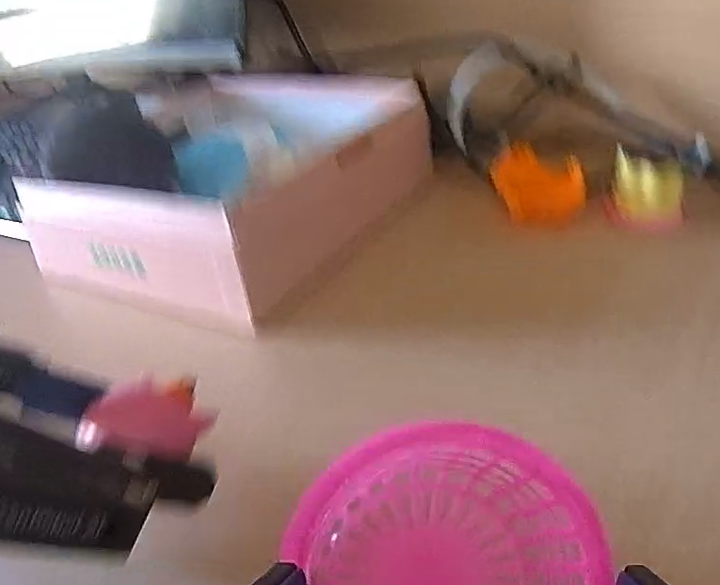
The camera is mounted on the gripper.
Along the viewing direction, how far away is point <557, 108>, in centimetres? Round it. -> 51 cm
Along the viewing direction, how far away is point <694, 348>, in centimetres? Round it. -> 31 cm
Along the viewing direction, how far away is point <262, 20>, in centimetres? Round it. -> 64 cm
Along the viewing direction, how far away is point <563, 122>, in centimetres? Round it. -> 51 cm
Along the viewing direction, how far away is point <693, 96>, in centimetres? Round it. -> 44 cm
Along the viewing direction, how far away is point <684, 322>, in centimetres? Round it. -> 33 cm
